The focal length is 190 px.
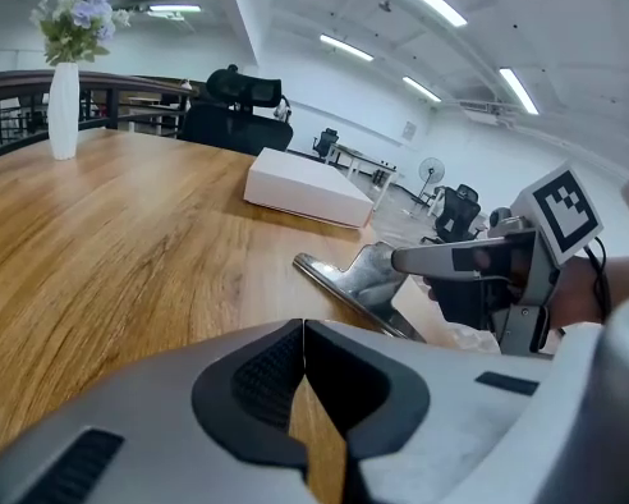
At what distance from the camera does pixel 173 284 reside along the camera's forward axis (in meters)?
0.151

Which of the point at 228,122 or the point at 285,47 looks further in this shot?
the point at 285,47

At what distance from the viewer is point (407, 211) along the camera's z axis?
430.9 cm

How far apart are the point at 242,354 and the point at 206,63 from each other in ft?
19.977

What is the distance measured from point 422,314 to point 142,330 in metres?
0.304

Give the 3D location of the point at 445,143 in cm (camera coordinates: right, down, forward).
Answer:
(383.1, -299.0, 448.9)

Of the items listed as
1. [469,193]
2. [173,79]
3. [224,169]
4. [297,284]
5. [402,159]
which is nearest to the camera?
[297,284]

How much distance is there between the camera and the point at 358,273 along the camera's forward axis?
0.215m

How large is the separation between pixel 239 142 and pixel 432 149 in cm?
624.6

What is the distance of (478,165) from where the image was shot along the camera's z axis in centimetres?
374.8

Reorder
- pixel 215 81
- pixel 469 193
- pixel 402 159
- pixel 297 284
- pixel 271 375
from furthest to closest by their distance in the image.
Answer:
pixel 402 159, pixel 469 193, pixel 215 81, pixel 297 284, pixel 271 375

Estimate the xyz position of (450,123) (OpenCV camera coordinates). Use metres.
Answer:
(4.030, -3.586, 4.263)

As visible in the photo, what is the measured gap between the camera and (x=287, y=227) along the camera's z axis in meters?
0.303

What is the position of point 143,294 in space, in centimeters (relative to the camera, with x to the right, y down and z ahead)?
(-14.2, 4.0, 13.0)

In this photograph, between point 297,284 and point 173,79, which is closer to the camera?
point 297,284

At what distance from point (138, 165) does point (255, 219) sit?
30.6cm

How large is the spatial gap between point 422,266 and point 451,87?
6.238 metres

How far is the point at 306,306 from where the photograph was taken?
0.631 ft

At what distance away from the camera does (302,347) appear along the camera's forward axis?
0.104 m

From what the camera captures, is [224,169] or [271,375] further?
[224,169]

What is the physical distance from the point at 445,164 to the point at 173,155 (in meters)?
6.218

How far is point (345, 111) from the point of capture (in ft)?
14.981

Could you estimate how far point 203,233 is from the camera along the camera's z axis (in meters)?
0.219
